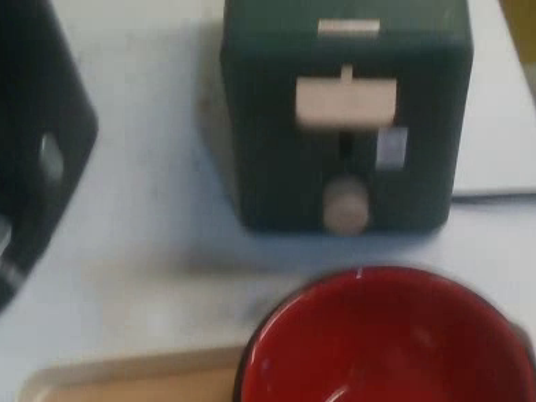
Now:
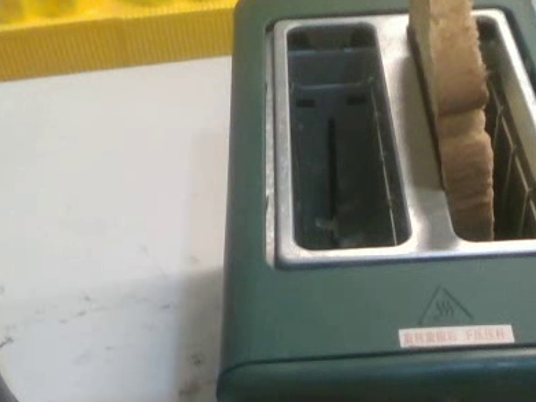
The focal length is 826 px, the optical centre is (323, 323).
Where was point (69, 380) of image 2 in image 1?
[122, 94]
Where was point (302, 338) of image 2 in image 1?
[267, 24]
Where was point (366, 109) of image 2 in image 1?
out of view
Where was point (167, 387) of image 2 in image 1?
[189, 101]
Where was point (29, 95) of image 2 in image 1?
out of view
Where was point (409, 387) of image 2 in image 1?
[323, 53]
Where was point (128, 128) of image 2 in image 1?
out of view
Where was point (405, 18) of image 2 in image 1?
out of view
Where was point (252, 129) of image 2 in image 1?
out of view
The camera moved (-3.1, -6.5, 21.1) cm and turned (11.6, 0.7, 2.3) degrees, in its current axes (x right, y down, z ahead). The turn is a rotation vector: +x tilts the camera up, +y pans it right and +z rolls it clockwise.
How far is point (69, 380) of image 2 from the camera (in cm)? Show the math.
Match in image 1: (122, 94)
Lens distortion: small
With the camera's turn undone = (122, 94) rotated by (-11.6, -0.7, -2.3) degrees = (113, 274)
Parallax in y = 274 - 380 = -106 px
Pixels from centre = 274 - 323 = -49 px
Depth = (focal length * move down - pixels from centre * move ahead) / parallax = (826 * (-6.5) - (-49) * 21.1) / (-106) = (-5369 - (-1033.9)) / (-106) = -4335.1 / (-106) = 40.9 cm
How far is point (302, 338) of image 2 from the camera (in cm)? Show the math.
Match in image 1: (267, 24)
Lens distortion: small
With the camera's turn undone = (267, 24) rotated by (-11.6, -0.7, -2.3) degrees = (252, 205)
Parallax in y = 205 - 338 = -133 px
Pixels from centre = 205 - 323 = -118 px
Depth = (focal length * move down - pixels from centre * move ahead) / parallax = (826 * (-6.5) - (-118) * 21.1) / (-133) = (-5369 - (-2489.8)) / (-133) = -2879.2 / (-133) = 21.6 cm
